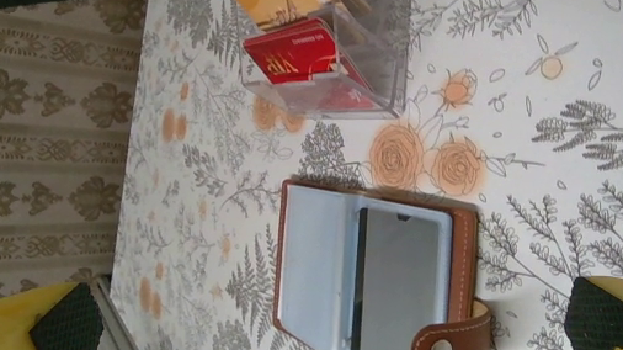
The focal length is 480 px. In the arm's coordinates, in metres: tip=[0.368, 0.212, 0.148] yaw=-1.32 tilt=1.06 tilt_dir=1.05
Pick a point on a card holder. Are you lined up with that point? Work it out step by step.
Card holder: at (446, 348)
Spot straight below the gripper: (620, 261)
Offset right in the picture ≈ -0.056 m
Offset up in the picture ≈ -0.034 m
Picture right, in the arm's axes = (cos(yaw), sin(yaw)) = (cos(-1.32), sin(-1.32)) = (0.248, -0.969)
Picture up, in the arm's axes = (-sin(yaw), cos(yaw)) = (0.969, 0.248)
Move = offset right × picture right + offset up × picture up = -0.056 × (0.248, -0.969) + (-0.034) × (0.969, 0.248) = (-0.047, 0.046) m
New position = tip + move = (0.368, 0.212) + (-0.047, 0.046) = (0.321, 0.258) m
Length of the move = √((-0.047)² + 0.046²) = 0.066 m
Lined up (within 0.02 m)? 0.066 ≥ 0.02, so no
